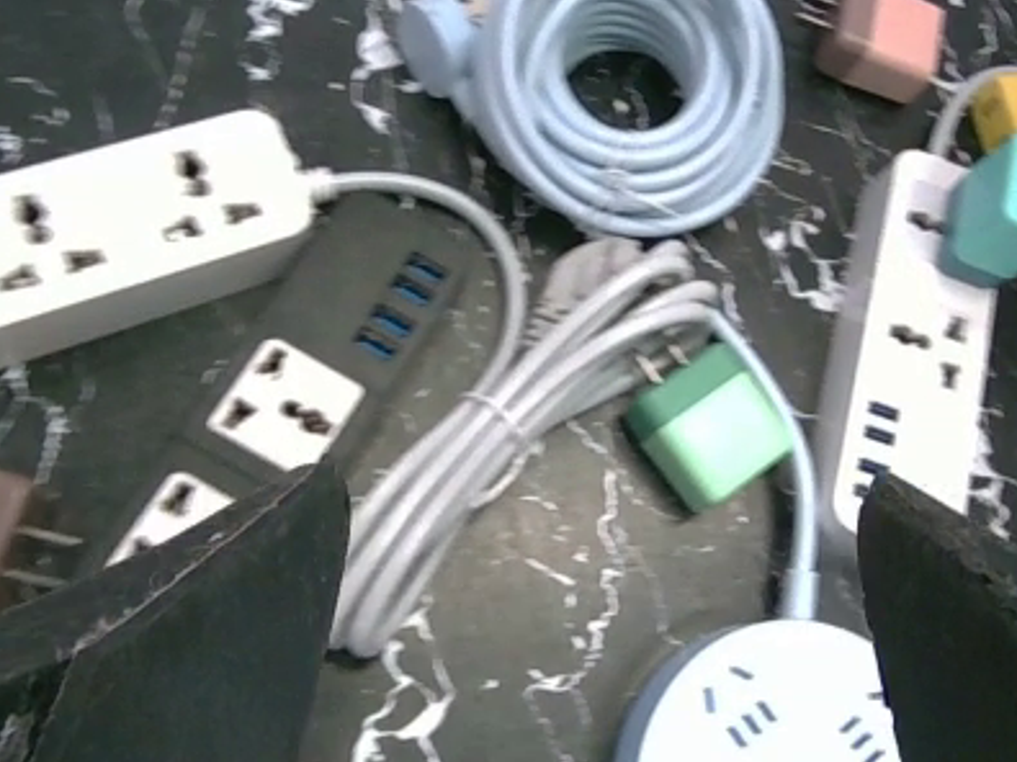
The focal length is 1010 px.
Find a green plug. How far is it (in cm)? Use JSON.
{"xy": [711, 431], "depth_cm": 34.4}
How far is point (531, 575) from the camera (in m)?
0.34
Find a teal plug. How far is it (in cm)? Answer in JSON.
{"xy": [1015, 199], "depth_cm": 34.3}
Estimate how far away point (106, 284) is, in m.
0.31
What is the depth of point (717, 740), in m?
0.31
